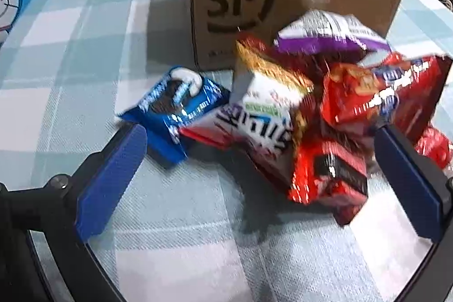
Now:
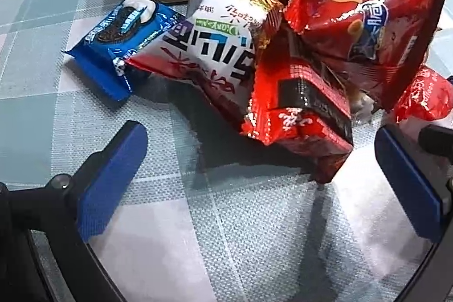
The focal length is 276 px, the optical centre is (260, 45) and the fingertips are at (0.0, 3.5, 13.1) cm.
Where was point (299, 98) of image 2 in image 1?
[328, 169]
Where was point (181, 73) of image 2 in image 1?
[231, 143]
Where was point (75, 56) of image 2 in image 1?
[129, 121]
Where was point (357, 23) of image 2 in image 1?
[374, 112]
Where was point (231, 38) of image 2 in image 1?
[274, 118]
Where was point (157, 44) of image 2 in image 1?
[210, 119]
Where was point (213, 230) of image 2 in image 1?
[256, 264]
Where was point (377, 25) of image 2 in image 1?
[390, 110]
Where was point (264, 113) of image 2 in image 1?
[304, 181]
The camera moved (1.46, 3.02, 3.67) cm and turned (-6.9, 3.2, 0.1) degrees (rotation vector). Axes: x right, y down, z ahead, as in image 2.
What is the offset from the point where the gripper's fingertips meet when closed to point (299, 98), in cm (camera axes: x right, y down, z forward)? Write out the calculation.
Same point in image 1: (328, 169)
Lens distortion: too large to triangulate
Depth by eye ≈ 11.5 cm
Right of the camera = (x − centre x) × depth ÷ focal length = (299 − 260) × 11.5 ÷ 276 = 1.6 cm
Down from the camera = (y − centre y) × depth ÷ focal length = (98 − 45) × 11.5 ÷ 276 = 2.2 cm
From the fingertips = (right, down, depth) − fingertips = (1.6, 2.2, 11.5) − (0.0, 3.5, 13.1) = (1.6, -1.3, -1.6) cm
Would closing now pinch that exact spot? maybe
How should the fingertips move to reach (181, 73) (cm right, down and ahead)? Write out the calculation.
Same point in image 1: (231, 143)
Lens distortion: small
Corrected for the turn = (231, 143) rotated by (6.9, -3.2, -0.1) degrees = (217, 108)
Shift in x = 217 − 181 = 36 px
Pixels from centre = 217 − 260 = -43 px
Depth = (focal length × move right − pixels from centre × move ahead) ÷ shift = (276 × 1.46 − (-43) × 3.67) ÷ 36 = (402.96 − (-157.81)) ÷ 36 = 560.77 ÷ 36 = 15.6 cm
Right of the camera = (x − centre x) × depth ÷ focal length = (181 − 260) × 15.6 ÷ 276 = -4.5 cm
Down from the camera = (y − centre y) × depth ÷ focal length = (73 − 45) × 15.6 ÷ 276 = 1.6 cm
From the fingertips = (right, down, depth) − fingertips = (-4.5, 1.6, 15.6) − (0.0, 3.5, 13.1) = (-4.5, -1.9, 2.5) cm
Would closing now pinch that exact spot? no
